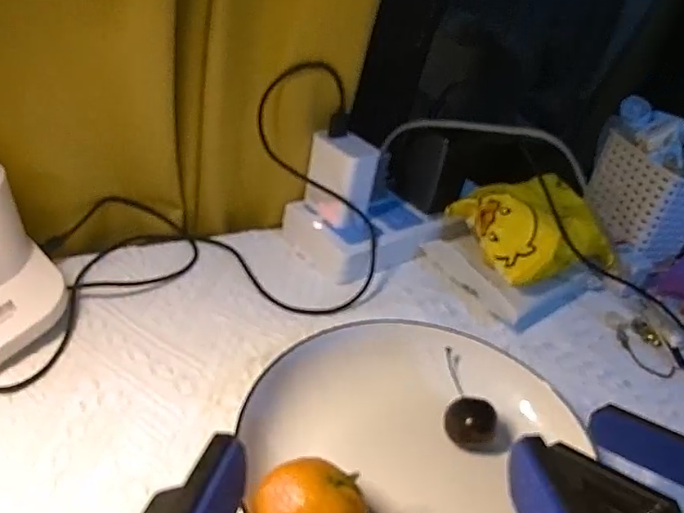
### As seen in the frame, should the dark fruit near (469, 420) be carried up or down to reach the smaller orange fruit near (310, 508)?
down

### Toward the dark fruit near (469, 420): must the smaller orange fruit near (310, 508) shift left or right in the frame?
right

### Would the dark fruit near (469, 420) be narrow enough for fingers opened to 4 cm?
Yes.

